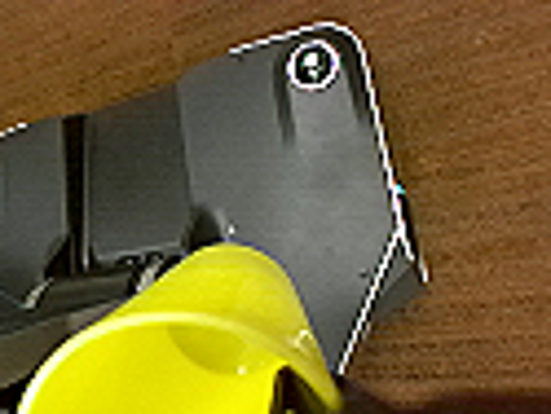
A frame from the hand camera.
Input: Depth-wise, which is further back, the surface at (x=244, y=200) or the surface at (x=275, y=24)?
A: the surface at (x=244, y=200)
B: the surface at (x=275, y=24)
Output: B
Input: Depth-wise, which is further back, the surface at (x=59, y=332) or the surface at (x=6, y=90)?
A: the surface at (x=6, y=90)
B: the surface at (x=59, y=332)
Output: A
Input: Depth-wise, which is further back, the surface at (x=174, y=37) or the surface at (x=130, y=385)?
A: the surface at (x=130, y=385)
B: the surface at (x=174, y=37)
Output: B
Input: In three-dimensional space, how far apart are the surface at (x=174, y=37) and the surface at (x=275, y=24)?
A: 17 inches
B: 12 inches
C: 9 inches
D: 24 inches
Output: C
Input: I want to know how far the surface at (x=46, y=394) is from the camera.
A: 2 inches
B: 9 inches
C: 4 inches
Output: C
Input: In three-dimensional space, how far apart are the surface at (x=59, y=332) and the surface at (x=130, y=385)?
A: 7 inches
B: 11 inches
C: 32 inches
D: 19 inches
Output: A
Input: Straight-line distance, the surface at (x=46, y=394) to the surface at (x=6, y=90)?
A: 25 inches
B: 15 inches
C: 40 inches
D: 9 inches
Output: C
